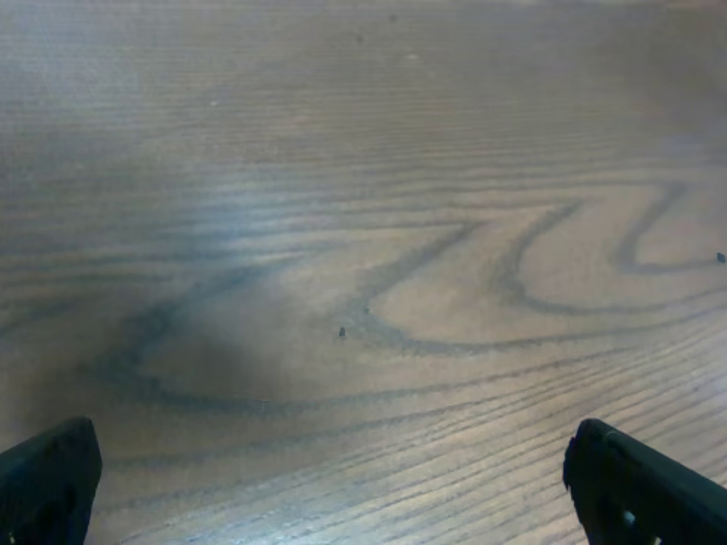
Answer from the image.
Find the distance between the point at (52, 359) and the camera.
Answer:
0.189 m.
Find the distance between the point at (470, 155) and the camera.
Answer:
0.315 m.
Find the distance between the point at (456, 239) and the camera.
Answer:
0.285 m.
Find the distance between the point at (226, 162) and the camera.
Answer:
0.251 m.
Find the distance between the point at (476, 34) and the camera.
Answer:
0.365 m.
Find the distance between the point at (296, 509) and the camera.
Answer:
0.201 m.
